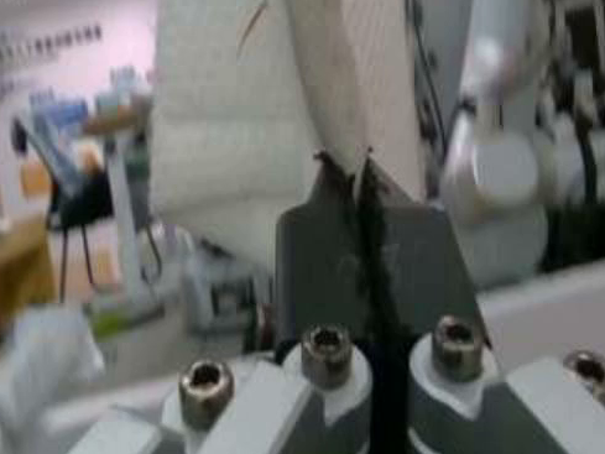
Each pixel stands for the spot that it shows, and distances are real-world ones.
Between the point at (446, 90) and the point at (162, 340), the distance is 1.52 metres.
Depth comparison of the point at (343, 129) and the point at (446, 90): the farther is the point at (446, 90).
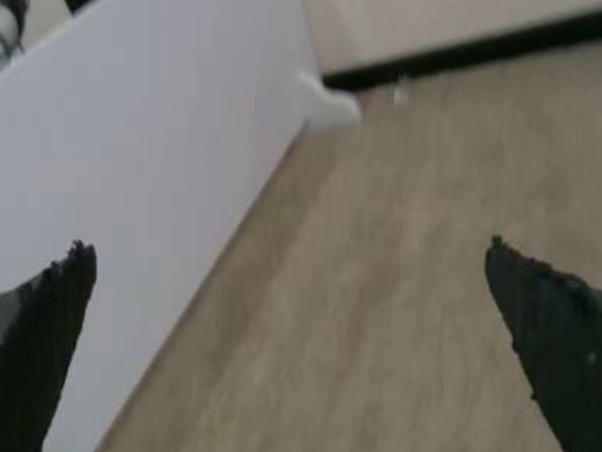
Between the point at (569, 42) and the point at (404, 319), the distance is 0.60 metres.
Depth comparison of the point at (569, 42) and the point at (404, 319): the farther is the point at (569, 42).
